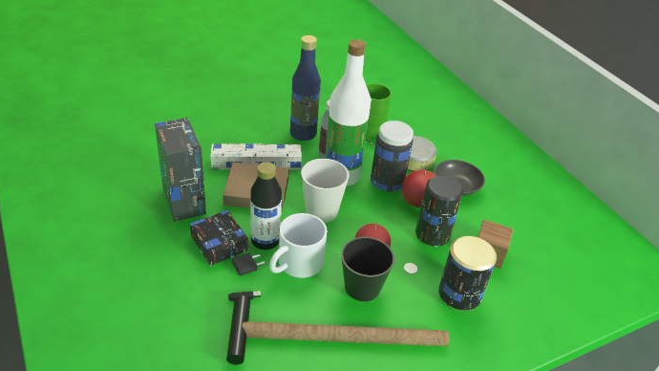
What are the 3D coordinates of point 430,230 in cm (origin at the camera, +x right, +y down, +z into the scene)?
(18.2, 8.2, 114.8)

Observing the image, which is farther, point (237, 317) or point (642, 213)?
point (642, 213)

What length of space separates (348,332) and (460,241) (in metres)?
0.235

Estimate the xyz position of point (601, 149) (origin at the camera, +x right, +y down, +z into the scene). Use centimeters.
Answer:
(54.4, -7.2, 127.8)

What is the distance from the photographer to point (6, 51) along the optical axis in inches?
61.85

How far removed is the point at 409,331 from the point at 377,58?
0.884 meters

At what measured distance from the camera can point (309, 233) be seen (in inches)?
44.45

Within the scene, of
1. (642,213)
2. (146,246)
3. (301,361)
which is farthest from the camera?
(642,213)

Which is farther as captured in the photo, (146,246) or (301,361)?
(146,246)

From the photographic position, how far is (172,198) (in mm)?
1132

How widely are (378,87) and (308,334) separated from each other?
2.051 ft

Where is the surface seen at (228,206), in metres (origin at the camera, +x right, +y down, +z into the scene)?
(-0.194, 0.039, 1.213)

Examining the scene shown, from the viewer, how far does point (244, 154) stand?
1.277 metres

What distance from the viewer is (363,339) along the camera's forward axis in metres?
0.988

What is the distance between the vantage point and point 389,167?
123.2 centimetres

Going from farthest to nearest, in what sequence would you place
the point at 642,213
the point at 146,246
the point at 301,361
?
1. the point at 642,213
2. the point at 146,246
3. the point at 301,361

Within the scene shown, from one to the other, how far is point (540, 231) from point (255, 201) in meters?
0.557

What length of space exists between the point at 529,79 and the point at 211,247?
2.615 ft

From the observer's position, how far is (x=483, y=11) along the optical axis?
1486 mm

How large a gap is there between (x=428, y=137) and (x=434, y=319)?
507 millimetres

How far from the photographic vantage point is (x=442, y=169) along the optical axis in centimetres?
132.4

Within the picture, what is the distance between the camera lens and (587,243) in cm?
121.2
